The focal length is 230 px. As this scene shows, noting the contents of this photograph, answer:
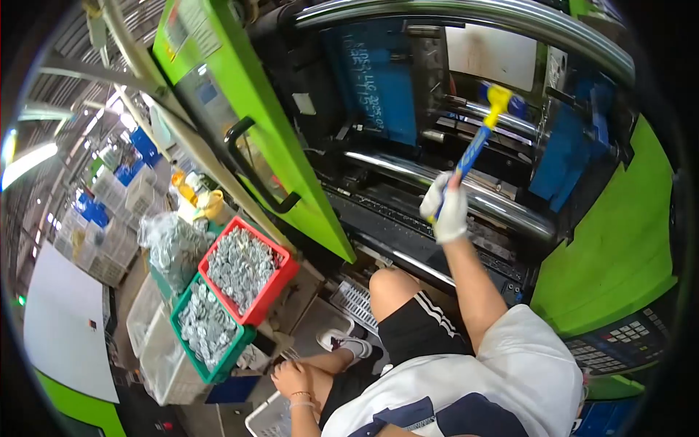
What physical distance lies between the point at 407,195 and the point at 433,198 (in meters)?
0.301

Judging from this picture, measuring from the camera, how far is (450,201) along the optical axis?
32.9 cm

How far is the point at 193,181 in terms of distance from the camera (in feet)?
2.745

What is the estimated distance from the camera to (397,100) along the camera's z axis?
1.548ft

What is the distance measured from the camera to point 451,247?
344 millimetres

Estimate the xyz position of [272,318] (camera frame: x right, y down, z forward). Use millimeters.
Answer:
(-297, 384, 829)

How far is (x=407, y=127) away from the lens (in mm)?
529

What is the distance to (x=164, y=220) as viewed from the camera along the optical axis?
2.181 ft

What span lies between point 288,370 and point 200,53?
70.1 centimetres

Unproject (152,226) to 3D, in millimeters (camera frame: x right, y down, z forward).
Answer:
(-708, 8, 598)

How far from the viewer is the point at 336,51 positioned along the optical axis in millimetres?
425

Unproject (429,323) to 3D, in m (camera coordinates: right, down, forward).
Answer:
(0.202, 0.236, 0.472)

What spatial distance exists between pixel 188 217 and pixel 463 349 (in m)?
1.227

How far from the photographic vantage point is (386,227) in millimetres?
652

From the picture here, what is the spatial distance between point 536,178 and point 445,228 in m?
0.287

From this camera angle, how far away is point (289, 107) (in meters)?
0.545

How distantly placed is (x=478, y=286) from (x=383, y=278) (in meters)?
0.280

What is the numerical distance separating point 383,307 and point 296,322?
0.473 meters
